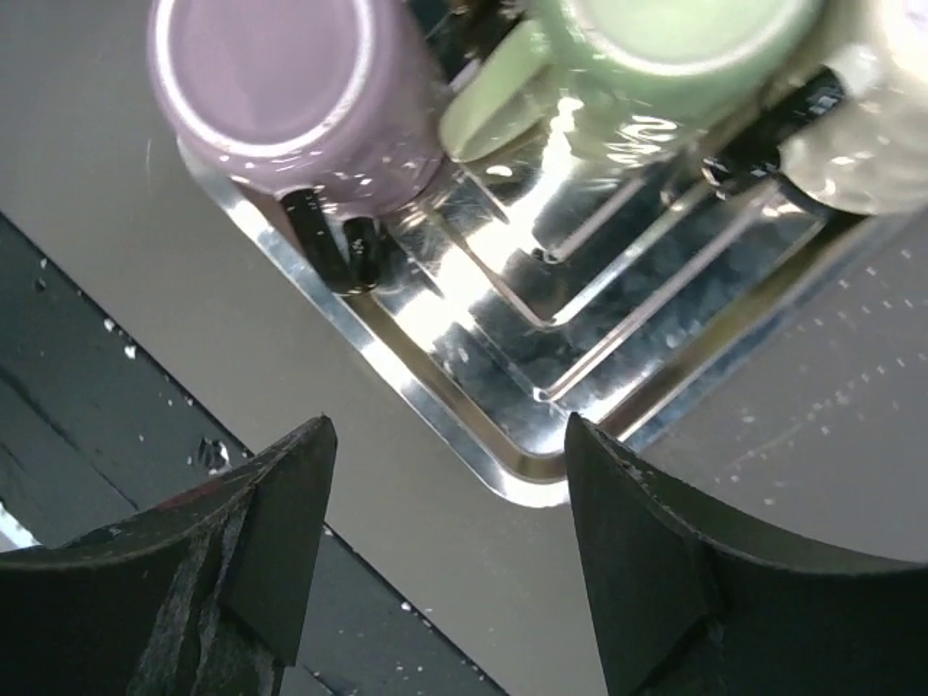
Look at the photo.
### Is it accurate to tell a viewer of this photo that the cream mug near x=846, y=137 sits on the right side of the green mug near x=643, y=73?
yes

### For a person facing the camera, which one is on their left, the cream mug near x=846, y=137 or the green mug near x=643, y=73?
the cream mug

